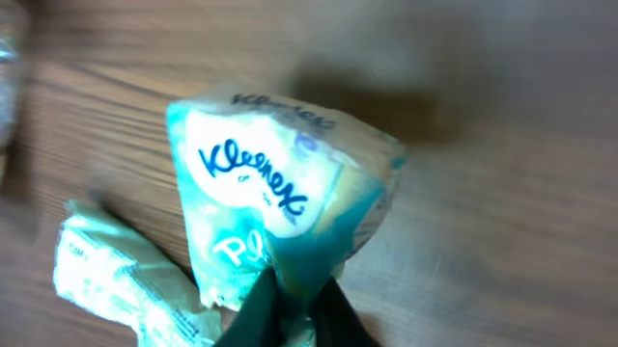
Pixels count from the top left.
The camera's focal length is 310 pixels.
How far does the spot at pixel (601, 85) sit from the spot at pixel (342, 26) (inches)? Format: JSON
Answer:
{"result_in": 3.2}
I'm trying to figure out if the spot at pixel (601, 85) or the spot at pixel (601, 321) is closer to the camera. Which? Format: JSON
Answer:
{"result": "spot at pixel (601, 85)"}
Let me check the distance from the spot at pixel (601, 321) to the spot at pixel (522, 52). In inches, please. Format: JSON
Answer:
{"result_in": 4.2}
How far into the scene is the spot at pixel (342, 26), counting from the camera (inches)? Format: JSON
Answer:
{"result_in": 4.3}
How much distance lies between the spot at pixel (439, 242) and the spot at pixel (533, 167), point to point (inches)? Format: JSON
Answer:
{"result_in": 1.7}
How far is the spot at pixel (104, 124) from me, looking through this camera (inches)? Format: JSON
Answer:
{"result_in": 6.4}
